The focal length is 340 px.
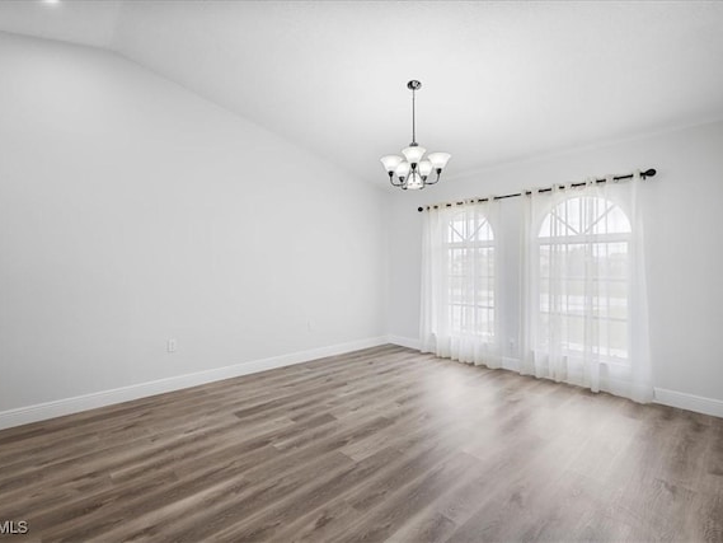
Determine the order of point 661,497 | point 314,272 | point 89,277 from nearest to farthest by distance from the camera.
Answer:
point 661,497 < point 89,277 < point 314,272

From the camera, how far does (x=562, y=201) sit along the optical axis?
419cm

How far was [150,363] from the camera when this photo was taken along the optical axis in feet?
11.7

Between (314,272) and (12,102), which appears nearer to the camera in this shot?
(12,102)

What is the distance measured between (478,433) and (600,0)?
3.19 metres

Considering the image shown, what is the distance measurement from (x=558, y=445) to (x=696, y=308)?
6.74 ft

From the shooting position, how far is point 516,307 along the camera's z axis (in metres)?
4.56

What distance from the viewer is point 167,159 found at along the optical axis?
12.1ft

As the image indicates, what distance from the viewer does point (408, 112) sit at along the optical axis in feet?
12.6

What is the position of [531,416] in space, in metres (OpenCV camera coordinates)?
(1.54, 1.32, 3.19)

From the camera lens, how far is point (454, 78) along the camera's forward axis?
3.20m

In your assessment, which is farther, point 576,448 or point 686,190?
point 686,190

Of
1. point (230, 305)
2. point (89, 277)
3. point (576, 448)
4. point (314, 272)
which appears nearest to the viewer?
point (576, 448)

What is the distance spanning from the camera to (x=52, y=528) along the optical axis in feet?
5.58

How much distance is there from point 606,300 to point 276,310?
12.8ft

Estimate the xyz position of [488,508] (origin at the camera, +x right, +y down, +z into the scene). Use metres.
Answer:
(0.71, 1.33, 1.96)

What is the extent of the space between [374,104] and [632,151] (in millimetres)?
2783

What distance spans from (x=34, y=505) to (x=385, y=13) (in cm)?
393

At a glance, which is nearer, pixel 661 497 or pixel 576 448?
pixel 661 497

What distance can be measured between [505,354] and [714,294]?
211cm

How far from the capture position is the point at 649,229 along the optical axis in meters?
3.63

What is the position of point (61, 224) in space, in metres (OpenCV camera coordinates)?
(-2.78, -0.43, 3.05)

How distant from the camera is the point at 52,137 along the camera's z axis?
3.02 meters
